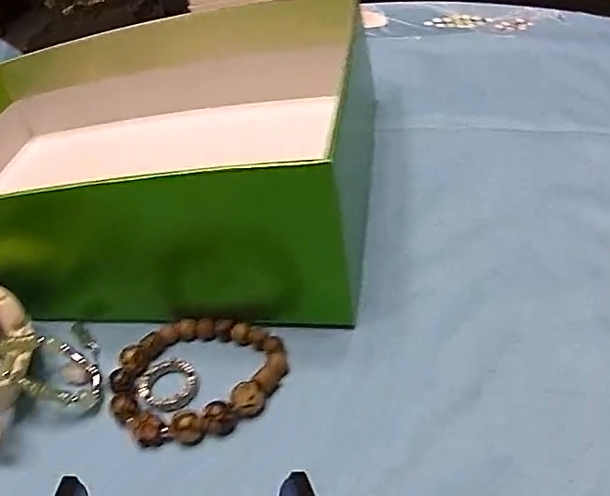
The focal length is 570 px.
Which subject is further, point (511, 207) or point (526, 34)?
point (526, 34)

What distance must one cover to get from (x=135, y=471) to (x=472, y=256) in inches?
6.43

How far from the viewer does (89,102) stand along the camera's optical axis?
393 millimetres

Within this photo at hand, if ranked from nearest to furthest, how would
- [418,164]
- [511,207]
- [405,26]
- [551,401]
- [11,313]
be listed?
1. [551,401]
2. [11,313]
3. [511,207]
4. [418,164]
5. [405,26]

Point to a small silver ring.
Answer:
[167,386]

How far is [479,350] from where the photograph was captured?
203 millimetres

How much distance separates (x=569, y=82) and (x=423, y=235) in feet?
0.690

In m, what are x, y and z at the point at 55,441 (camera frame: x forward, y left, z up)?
(0.193, 0.095, -0.073)

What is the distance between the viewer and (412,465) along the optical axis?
17.0 cm

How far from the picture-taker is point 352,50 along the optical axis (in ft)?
0.811

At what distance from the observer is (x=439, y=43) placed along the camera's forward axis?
43.4 centimetres

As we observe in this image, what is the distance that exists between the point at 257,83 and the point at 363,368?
0.233 metres

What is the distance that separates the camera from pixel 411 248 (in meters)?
0.252

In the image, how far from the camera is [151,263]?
21.1 centimetres

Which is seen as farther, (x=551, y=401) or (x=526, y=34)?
(x=526, y=34)

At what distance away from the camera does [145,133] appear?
0.379 metres

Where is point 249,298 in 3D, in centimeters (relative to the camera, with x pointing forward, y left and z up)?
(21.6, 2.1, -1.9)

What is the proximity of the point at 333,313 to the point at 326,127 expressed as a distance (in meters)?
0.161
